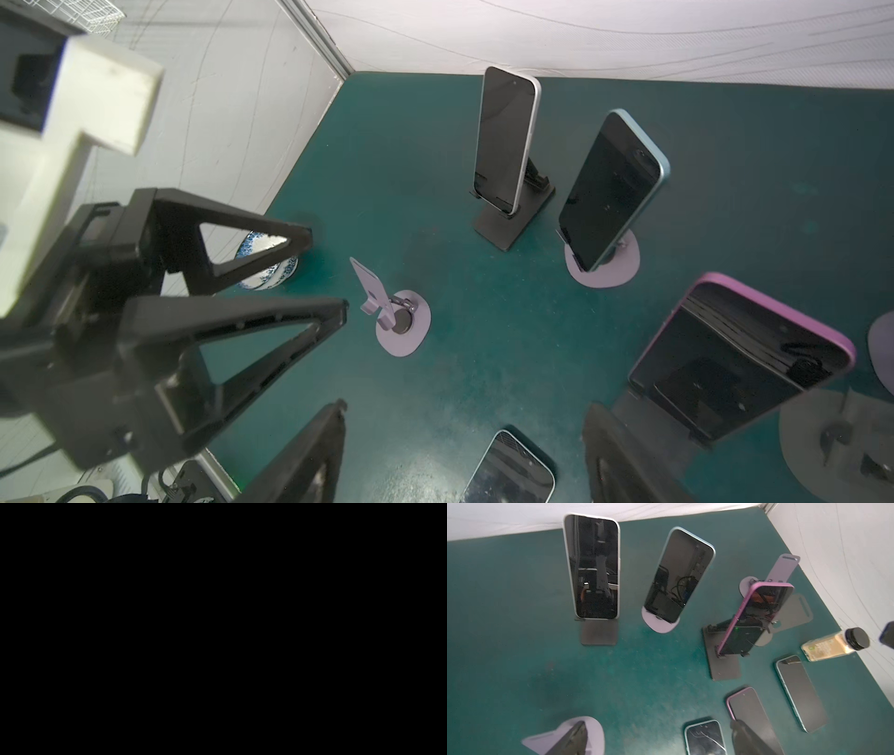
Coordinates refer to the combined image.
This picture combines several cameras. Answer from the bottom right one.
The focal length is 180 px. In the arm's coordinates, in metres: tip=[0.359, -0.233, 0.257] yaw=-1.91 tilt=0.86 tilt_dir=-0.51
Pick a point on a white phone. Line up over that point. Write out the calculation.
White phone: at (593, 567)
Spot straight below the gripper: (631, 714)
Offset right in the image ~ -0.072 m
Offset up in the image ~ 0.193 m
Image right, in the arm's axes = (cos(yaw), sin(yaw)) = (cos(-1.91), sin(-1.91)) = (-0.333, -0.943)
Image up, in the arm's axes = (-sin(yaw), cos(yaw)) = (0.943, -0.333)
Move = offset right * image right + offset up * image up = -0.072 * (-0.333, -0.943) + 0.193 * (0.943, -0.333) = (0.206, 0.004) m
Target = tip + move = (0.359, -0.233) + (0.206, 0.004) = (0.565, -0.229) m
Distance to move = sqrt(0.206**2 + 0.004**2) = 0.206 m
Already lined up (within 0.02 m)? 0.206 >= 0.02, so no
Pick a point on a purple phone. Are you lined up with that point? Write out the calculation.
Purple phone: at (753, 619)
Spot straight below the gripper: (631, 714)
Offset right in the image ~ 0.184 m
Offset up in the image ~ 0.134 m
Image right, in the arm's axes = (cos(yaw), sin(yaw)) = (cos(-1.91), sin(-1.91)) = (-0.333, -0.943)
Image up, in the arm's axes = (-sin(yaw), cos(yaw)) = (0.943, -0.333)
Move = offset right * image right + offset up * image up = 0.184 * (-0.333, -0.943) + 0.134 * (0.943, -0.333) = (0.065, -0.218) m
Target = tip + move = (0.359, -0.233) + (0.065, -0.218) = (0.424, -0.451) m
Distance to move = sqrt(0.065**2 + (-0.218)**2) = 0.227 m
Lined up (within 0.02 m)? 0.227 >= 0.02, so no
